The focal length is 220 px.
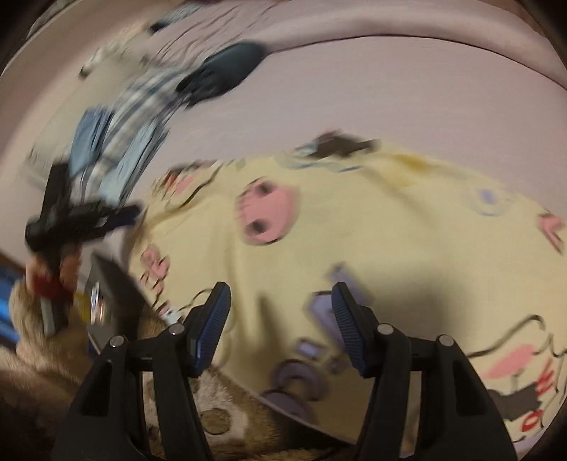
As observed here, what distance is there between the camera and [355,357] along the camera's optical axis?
7.2cm

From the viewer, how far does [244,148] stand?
0.27 metres

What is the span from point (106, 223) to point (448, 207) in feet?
1.46

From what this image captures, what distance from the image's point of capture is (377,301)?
0.12m

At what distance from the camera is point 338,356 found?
118mm

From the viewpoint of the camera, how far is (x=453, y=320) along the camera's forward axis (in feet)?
0.31

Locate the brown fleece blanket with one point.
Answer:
(212, 418)

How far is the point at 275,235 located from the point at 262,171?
8.2 cm

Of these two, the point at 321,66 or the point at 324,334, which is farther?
the point at 321,66

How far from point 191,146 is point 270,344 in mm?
373

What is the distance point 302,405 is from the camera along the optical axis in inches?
4.38

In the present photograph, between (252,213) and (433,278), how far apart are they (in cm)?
15.9

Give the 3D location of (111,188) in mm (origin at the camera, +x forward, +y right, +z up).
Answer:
(468, -486, 128)

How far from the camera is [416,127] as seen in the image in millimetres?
166

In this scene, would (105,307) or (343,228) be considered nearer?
(343,228)

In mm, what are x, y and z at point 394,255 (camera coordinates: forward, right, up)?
(130, 74, -14)

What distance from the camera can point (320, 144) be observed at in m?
0.20
